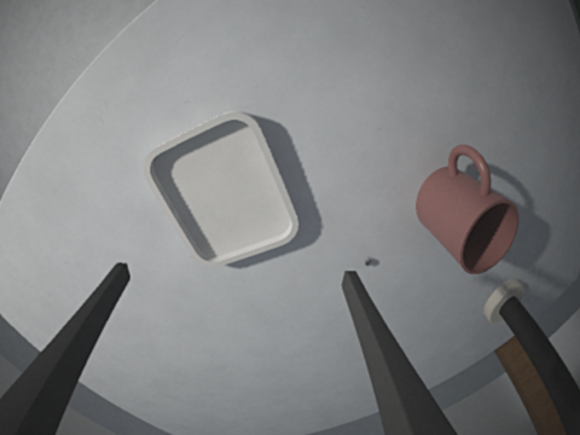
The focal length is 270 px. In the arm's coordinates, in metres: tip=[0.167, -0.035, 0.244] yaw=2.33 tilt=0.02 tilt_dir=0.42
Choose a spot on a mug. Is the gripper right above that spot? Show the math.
Mug: at (460, 208)
Going straight down, the gripper lands at: (247, 175)
Error right in the image ≈ 0.185 m
Error up in the image ≈ 0.003 m
Image right, in the arm's axes = (cos(yaw), sin(yaw)) = (cos(2.33), sin(2.33)) = (-0.688, 0.725)
Image up, in the arm's axes = (-sin(yaw), cos(yaw)) = (-0.725, -0.688)
Move = error right * image right + error up * image up = 0.185 * (-0.688, 0.725) + 0.003 * (-0.725, -0.688) = (-0.129, 0.132) m
New position = tip + move = (0.167, -0.035) + (-0.129, 0.132) = (0.038, 0.097) m
Length of the move = sqrt((-0.129)^2 + 0.132^2) = 0.185 m
Lined up (within 0.02 m)? 0.185 >= 0.02, so no
